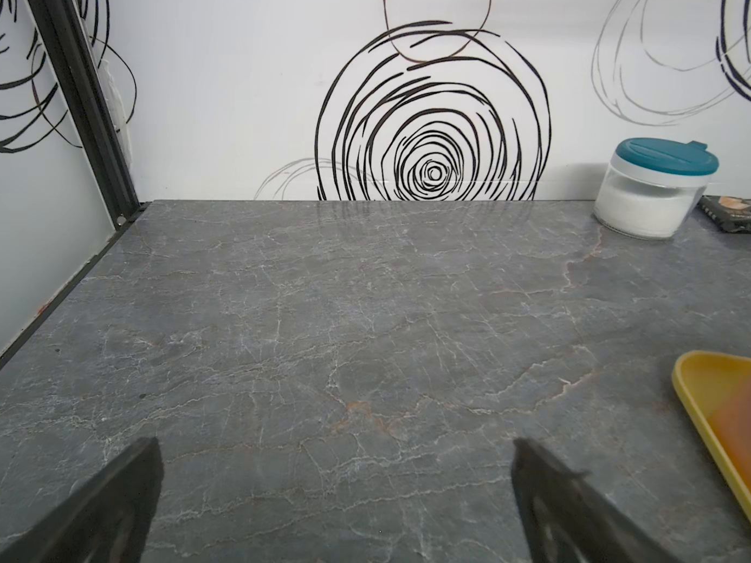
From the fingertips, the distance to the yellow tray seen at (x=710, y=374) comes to 30.2 centimeters.
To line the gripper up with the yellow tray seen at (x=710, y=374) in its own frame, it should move 25.9 centimeters to the right and 9.7 centimeters down.
